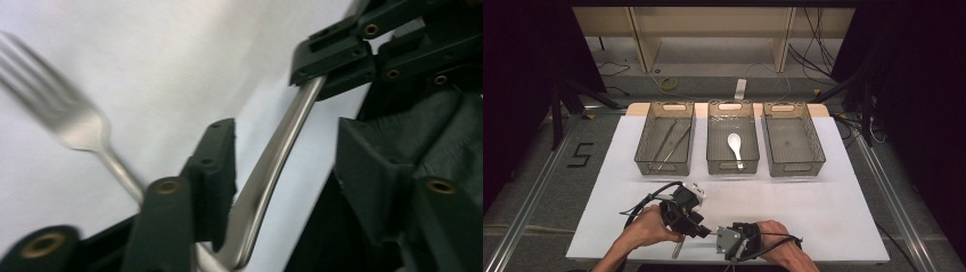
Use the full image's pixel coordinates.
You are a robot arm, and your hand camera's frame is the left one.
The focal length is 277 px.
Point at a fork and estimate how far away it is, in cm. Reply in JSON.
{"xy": [51, 103], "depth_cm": 14.2}
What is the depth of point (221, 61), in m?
0.175
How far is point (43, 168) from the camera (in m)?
0.140
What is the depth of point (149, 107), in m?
0.159
